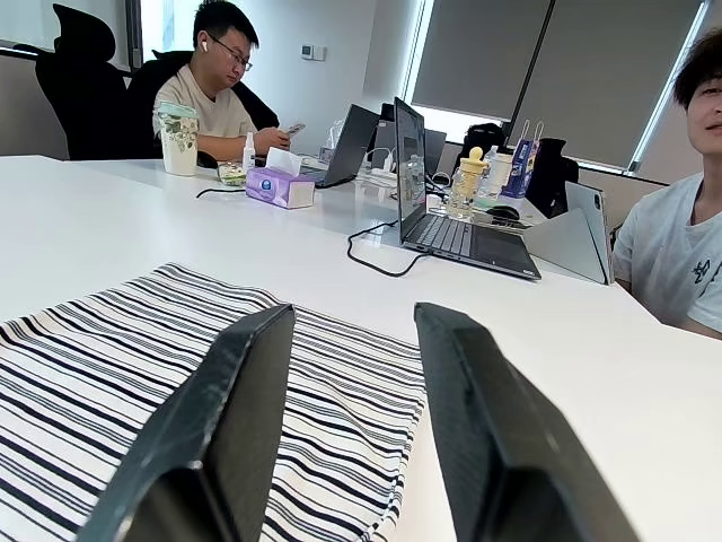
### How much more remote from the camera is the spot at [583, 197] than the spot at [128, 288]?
37.4 centimetres

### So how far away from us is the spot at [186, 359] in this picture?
26.6 centimetres

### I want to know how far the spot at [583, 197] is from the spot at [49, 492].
87.7 centimetres

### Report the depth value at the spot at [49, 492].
16.5 centimetres

